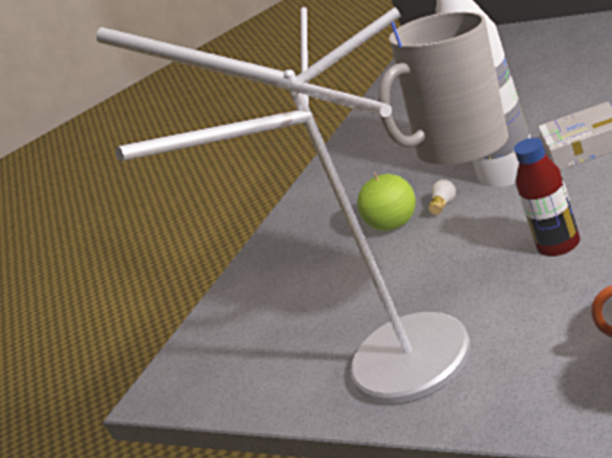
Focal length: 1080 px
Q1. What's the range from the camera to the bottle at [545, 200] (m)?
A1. 1.10

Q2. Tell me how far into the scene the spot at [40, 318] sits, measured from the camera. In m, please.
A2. 2.76

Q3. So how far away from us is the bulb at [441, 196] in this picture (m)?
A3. 1.29

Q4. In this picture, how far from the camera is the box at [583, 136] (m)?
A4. 1.26

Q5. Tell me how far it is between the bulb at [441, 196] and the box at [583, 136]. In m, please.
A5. 0.18

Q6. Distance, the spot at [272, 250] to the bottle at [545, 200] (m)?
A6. 0.40

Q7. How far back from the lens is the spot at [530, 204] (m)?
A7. 1.11

